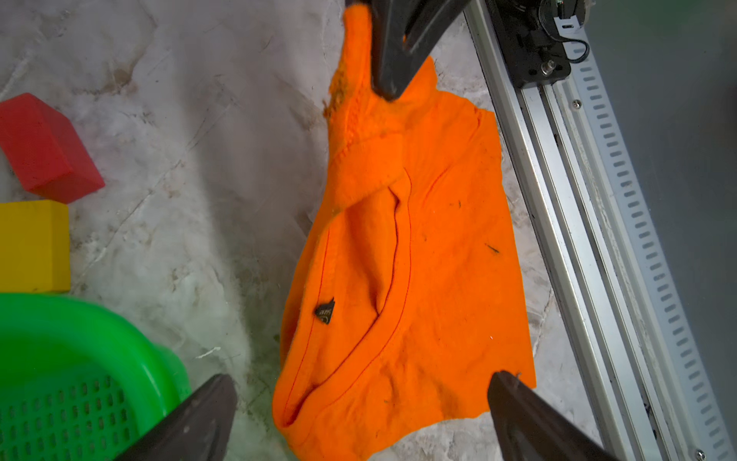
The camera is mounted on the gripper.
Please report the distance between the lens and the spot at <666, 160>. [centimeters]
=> 30.2 cm
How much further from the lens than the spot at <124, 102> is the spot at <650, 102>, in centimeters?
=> 10.5 cm
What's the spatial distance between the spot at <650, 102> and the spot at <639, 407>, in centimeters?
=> 32.2 cm
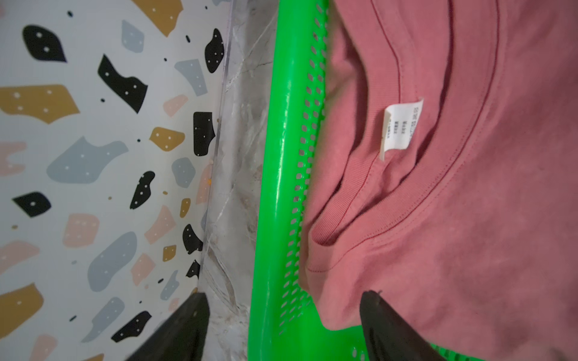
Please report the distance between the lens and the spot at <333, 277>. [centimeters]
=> 12.7 cm
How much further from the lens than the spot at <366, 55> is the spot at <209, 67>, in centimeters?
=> 15.5 cm
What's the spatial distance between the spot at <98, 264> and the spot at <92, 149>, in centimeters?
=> 10.7 cm
